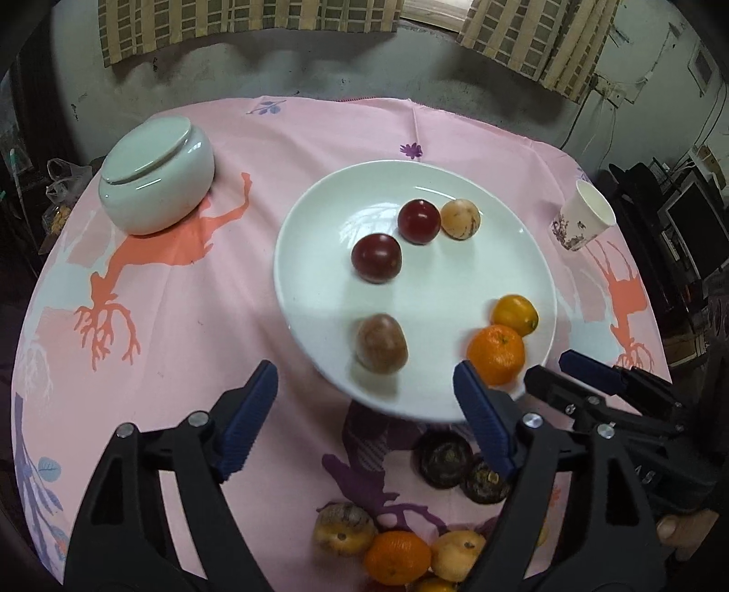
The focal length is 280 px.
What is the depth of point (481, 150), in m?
0.360
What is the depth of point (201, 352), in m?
0.185
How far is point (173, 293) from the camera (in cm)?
20.2
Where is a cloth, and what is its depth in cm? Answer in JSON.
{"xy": [137, 329], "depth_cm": 17.9}
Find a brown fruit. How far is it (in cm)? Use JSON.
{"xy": [345, 529], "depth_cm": 12.5}
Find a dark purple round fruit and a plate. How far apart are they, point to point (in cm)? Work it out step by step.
Dark purple round fruit: pixel (376, 253), depth: about 20.4 cm
Plate: pixel (446, 288), depth: about 24.5 cm
Offset across the image: about 7.0 cm
Depth offset = 24.5 - 20.4 = 4.1 cm
Straight-line distance = sqrt(offset across the image^2 + depth offset^2) = sqrt(7.0^2 + 4.1^2) = 8.1 cm
